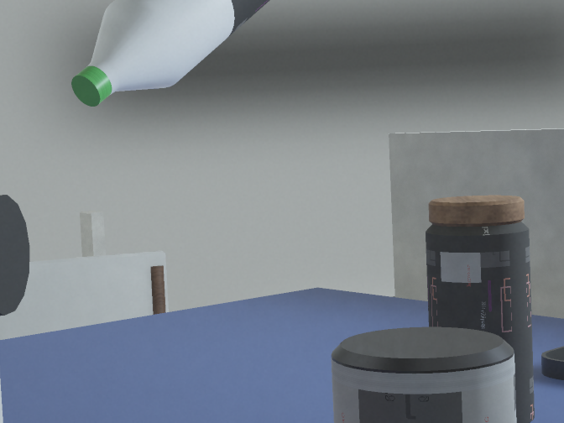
The distance between the lens and the jar at (483, 277) is 0.722 m.
Seen from the camera, the spot at pixel (538, 300) lies at a depth of 1.329 m.
From where the picture was taken, the spot at pixel (483, 174) is about 1.375 m away.
From the lens, the spot at pixel (70, 340) is about 1.132 m away.
Of the spot at pixel (396, 392) and the spot at pixel (488, 236), the camera is closer to the spot at pixel (396, 392).
In this image, the depth of the spot at pixel (485, 193) is roughly 1.375 m.
